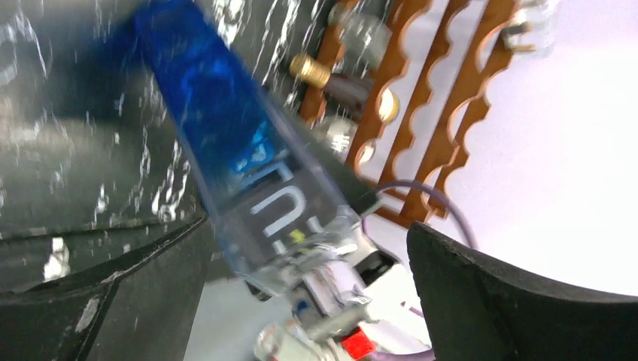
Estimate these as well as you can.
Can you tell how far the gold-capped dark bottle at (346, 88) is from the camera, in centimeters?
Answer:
approx. 53.7 cm
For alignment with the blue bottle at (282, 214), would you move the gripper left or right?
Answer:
left
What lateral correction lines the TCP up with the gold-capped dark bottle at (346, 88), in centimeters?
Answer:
right by 5.7 cm
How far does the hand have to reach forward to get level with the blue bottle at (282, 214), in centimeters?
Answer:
approx. 1.2 cm
